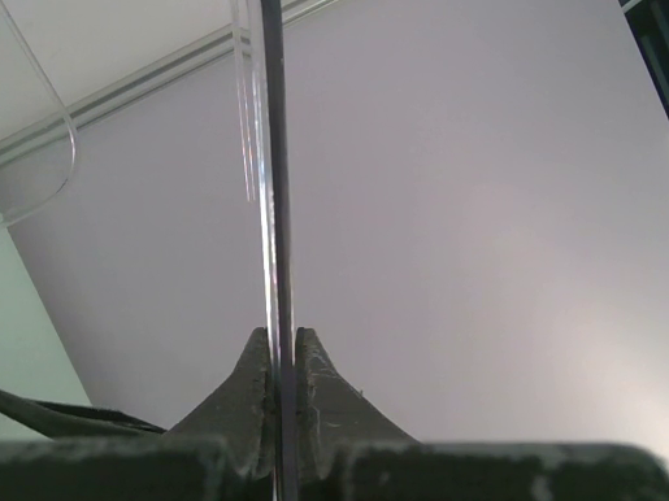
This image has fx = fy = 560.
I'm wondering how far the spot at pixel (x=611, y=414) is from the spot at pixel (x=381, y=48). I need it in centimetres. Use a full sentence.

The distance of the spot at pixel (x=381, y=48) from the spot at pixel (x=611, y=414) is about 63.4 centimetres.

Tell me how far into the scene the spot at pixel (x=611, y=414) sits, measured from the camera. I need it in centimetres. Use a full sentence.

The depth at the spot at pixel (x=611, y=414) is 84.2 centimetres.

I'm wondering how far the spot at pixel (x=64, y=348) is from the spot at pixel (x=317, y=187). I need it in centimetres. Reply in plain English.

Straight-line distance, the spot at pixel (x=317, y=187) to the spot at pixel (x=64, y=348): 46.0 centimetres.

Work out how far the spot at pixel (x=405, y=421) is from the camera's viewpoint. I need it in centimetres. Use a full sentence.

The z-distance from the camera to the spot at pixel (x=405, y=421) is 84.0 centimetres.

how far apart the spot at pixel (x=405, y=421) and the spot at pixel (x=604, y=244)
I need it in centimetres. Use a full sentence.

The actual distance between the spot at pixel (x=405, y=421) and the spot at pixel (x=604, y=244) is close to 38.8 centimetres.

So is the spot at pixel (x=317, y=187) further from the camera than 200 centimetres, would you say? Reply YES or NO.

NO.

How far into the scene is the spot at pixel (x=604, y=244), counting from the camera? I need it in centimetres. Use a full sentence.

The camera sees the spot at pixel (x=604, y=244) at a depth of 83.2 centimetres.

